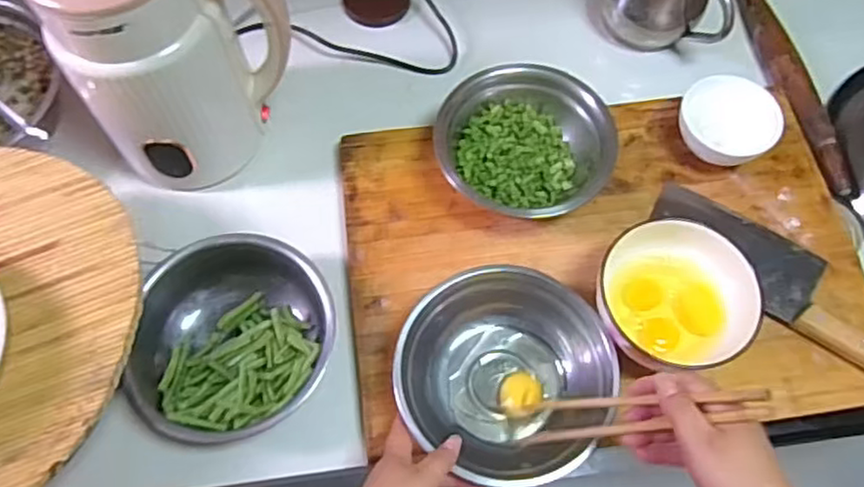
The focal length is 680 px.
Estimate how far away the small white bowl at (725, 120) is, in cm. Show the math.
Edges: (678, 120), (784, 120)
True span: about 11.0 cm
Apparent span = 784 - 678 = 106 px
Depth = focal length * true span / apparent span = 680 * 11.0 / 106 = 70.6 cm
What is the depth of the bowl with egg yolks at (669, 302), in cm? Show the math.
Edges: (596, 294), (762, 294)
True span: about 15.1 cm
Apparent span = 762 - 596 = 166 px
Depth = focal length * true span / apparent span = 680 * 15.1 / 166 = 61.9 cm
